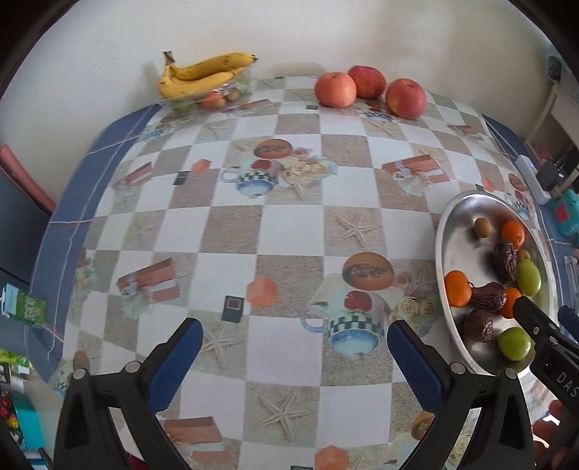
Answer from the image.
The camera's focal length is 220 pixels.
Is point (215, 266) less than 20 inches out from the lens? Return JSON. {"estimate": true}
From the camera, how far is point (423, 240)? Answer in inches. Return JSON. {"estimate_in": 8.8}
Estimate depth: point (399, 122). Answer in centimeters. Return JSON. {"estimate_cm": 30.5}
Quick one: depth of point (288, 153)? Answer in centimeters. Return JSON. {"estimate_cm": 28.2}
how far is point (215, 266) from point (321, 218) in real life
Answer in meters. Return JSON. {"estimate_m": 0.126}
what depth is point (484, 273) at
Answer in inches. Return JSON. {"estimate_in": 7.9}
